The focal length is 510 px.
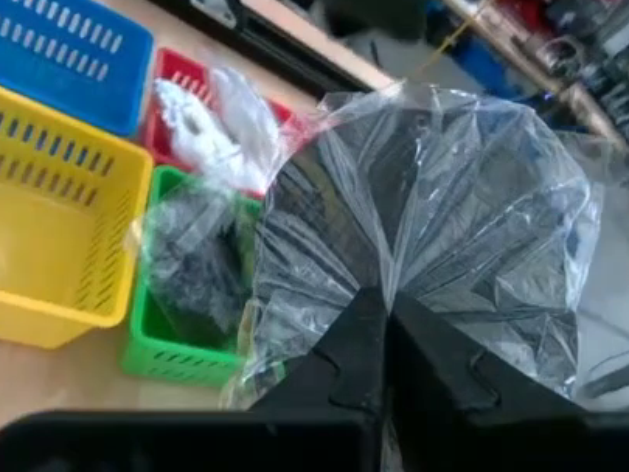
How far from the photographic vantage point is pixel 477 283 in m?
0.106

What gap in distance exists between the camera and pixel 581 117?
2.430 metres

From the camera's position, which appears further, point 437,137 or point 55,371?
point 55,371

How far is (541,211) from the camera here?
0.363 ft

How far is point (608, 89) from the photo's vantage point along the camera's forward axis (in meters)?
4.567

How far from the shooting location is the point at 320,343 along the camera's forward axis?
0.077m

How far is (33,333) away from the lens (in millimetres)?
228

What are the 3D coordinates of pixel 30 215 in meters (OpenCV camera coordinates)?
(-0.157, -0.012, 0.280)

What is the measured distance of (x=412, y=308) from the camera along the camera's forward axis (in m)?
0.092

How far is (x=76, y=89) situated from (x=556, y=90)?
242.4 centimetres

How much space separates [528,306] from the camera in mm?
106

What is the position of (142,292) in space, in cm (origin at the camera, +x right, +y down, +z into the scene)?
(-8.1, 2.6, 23.7)

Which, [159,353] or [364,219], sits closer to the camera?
[364,219]

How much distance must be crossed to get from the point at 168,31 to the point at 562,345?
0.458m

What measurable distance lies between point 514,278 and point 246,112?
266mm

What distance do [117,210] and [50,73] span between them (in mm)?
139

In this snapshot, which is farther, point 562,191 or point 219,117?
point 219,117
